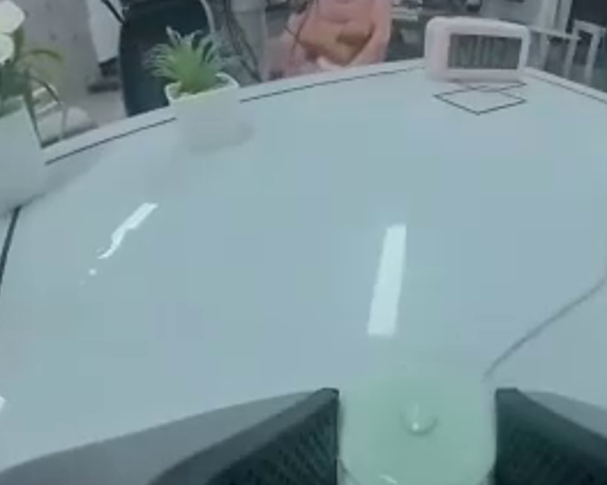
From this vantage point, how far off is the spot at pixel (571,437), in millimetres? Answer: 54 millimetres from the camera.
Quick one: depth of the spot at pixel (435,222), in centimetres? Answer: Estimated at 18.5 centimetres.
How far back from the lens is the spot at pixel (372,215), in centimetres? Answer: Estimated at 19.7 centimetres.
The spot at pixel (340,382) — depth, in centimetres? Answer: Depth: 12.4 centimetres.
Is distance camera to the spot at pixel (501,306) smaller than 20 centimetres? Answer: Yes.
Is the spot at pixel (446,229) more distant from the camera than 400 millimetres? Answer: No.
